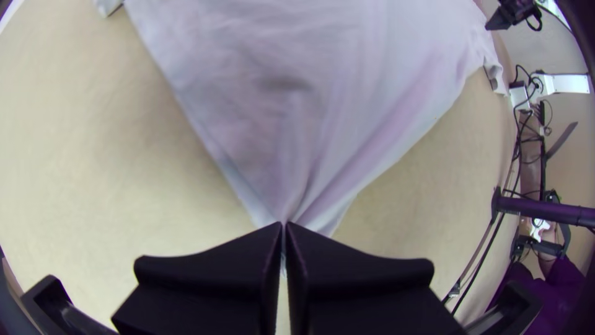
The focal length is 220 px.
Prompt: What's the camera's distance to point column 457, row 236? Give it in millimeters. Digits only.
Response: 186

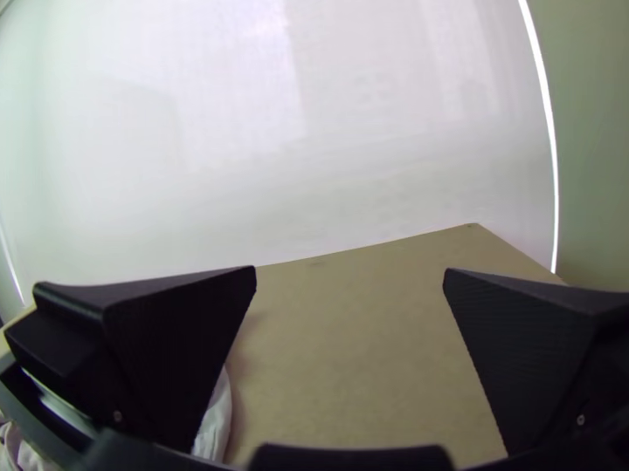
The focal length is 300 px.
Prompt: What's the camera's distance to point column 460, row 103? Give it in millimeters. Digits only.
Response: 512

